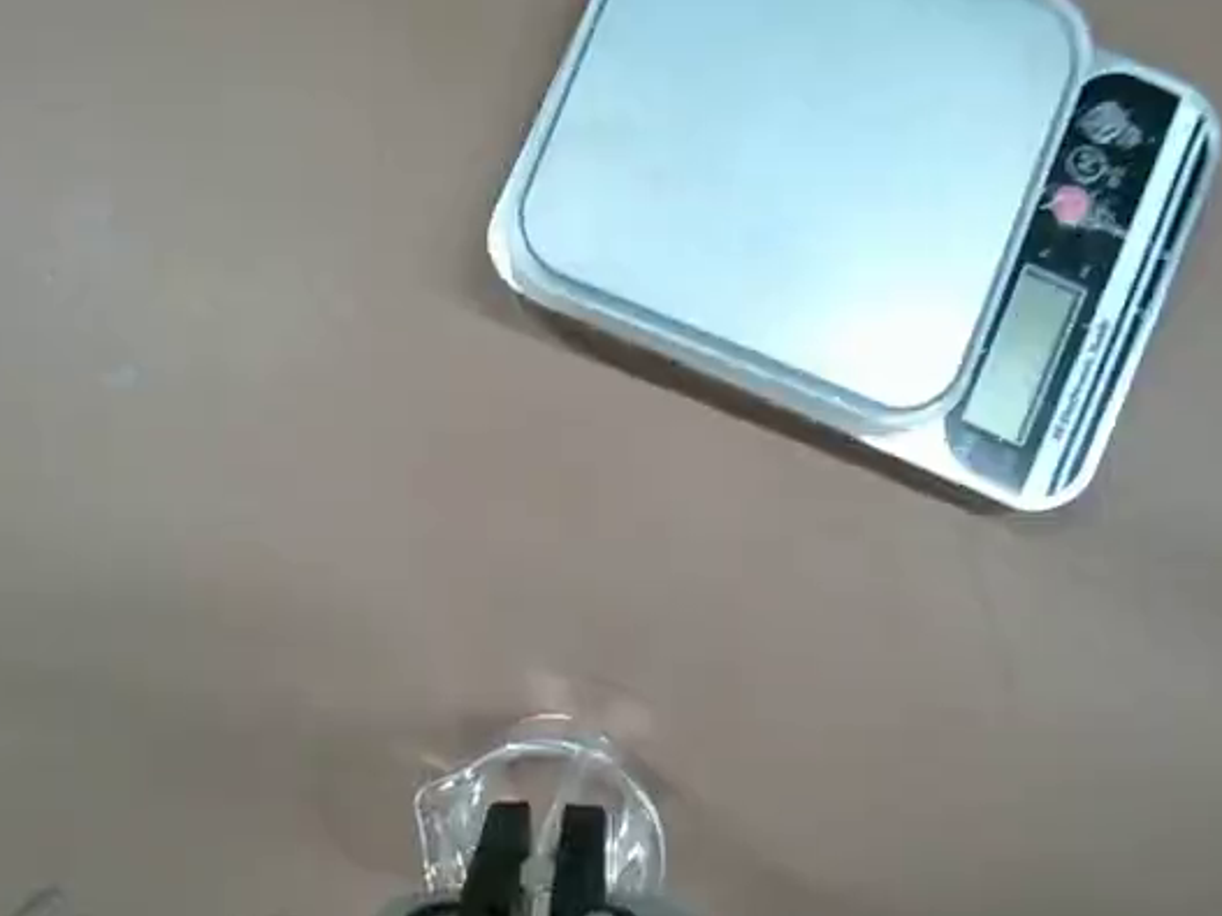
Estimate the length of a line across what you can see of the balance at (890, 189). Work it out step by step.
True size ≈ 20.0 cm
Edge pixels: (568, 49), (1163, 308)
Apparent size = √((1163 - 568)² + (308 - 49)²) = 649 px
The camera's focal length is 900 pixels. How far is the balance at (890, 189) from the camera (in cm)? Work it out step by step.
Distance = focal length · true size / apparent size = 900 · 20.0 / 649 = 27.7 cm
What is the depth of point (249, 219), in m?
0.29
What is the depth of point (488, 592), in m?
0.29
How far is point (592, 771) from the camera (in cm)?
28.9
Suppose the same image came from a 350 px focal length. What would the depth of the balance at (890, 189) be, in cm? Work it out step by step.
Distance = focal length · true size / apparent size = 350 · 20.0 / 649 = 10.8 cm
